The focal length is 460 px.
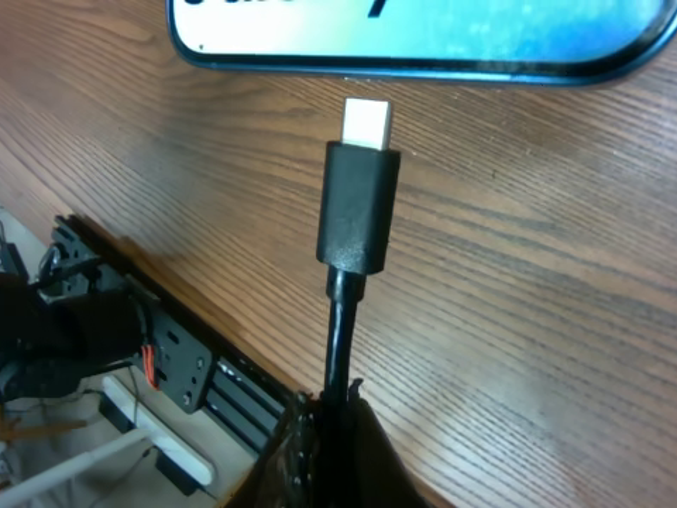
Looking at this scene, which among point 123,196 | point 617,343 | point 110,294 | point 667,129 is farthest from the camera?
point 123,196

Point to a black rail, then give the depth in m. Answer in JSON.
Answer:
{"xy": [177, 352], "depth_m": 0.385}

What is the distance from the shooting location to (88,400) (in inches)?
84.39

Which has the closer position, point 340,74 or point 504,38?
point 504,38

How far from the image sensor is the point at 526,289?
265mm

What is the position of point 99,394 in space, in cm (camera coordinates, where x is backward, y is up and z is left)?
(-209.7, -64.5, 109.7)

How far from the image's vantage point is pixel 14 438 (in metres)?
2.34

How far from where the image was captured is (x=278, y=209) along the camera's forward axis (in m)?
0.35

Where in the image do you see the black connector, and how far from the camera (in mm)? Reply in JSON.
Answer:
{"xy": [358, 198], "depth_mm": 80}

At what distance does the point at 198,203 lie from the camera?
390 mm

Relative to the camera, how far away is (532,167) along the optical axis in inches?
10.08

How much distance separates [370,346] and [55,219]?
0.36 meters

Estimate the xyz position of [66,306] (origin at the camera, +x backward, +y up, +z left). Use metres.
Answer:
(-0.351, -0.041, 0.209)

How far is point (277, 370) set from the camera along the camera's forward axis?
0.37 m

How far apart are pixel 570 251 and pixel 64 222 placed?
466mm

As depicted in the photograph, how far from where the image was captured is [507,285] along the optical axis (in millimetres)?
271

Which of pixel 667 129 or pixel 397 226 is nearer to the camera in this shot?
pixel 667 129

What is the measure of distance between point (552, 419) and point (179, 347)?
283 millimetres

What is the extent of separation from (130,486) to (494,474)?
6.668 feet

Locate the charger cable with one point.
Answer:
(340, 339)
